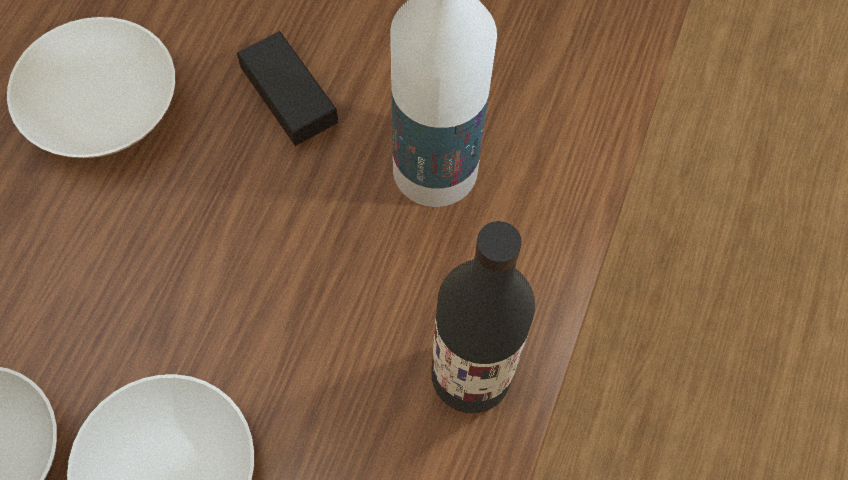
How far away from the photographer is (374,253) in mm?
995

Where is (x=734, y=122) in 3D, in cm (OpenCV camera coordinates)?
(62.3, -23.6, 200.9)

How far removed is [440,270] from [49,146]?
0.411m

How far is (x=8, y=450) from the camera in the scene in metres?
0.903

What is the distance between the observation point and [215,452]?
35.61 inches

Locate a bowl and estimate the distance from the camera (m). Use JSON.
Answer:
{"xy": [91, 87], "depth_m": 1.065}

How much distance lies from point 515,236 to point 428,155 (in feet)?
0.879

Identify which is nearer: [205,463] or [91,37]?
[205,463]

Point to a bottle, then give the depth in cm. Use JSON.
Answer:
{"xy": [482, 323], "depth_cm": 74.2}

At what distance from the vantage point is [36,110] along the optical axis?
3.401ft

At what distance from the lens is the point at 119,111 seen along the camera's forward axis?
41.46 inches

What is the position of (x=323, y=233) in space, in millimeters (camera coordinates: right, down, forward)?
(-101, -7, 1003)

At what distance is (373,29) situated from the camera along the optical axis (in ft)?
3.635

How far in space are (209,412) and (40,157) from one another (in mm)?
339

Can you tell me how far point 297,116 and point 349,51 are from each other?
11.7cm

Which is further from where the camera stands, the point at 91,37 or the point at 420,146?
the point at 91,37

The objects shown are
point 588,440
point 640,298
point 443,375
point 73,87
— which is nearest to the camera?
point 443,375

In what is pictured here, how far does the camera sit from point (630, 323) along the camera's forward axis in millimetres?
1826

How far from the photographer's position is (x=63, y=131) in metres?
1.039
